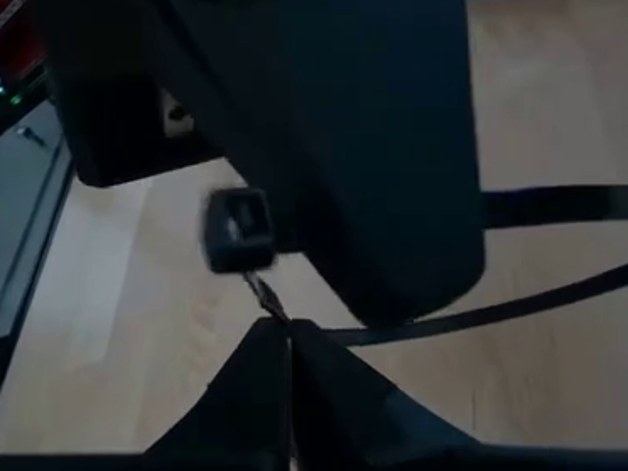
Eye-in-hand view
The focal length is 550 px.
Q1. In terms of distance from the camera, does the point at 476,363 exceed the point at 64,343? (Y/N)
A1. N

